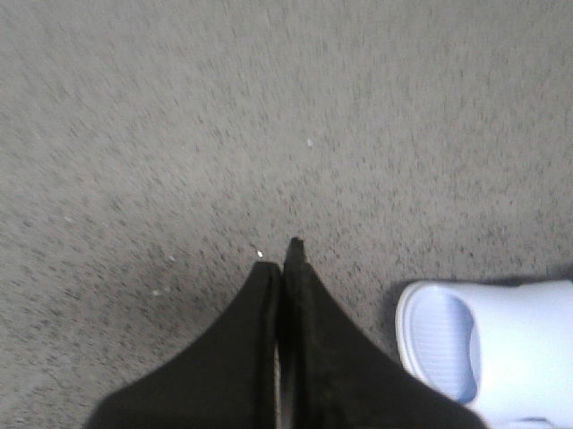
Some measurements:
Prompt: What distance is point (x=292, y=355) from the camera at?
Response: 0.09 m, roughly.

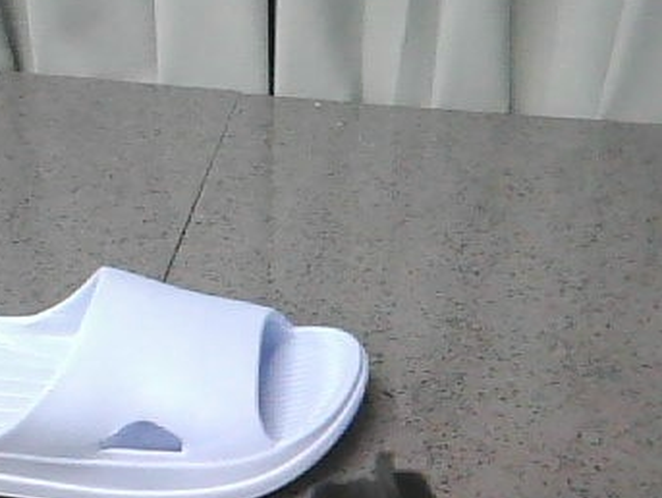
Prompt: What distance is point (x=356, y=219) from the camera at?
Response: 0.59 m, roughly.

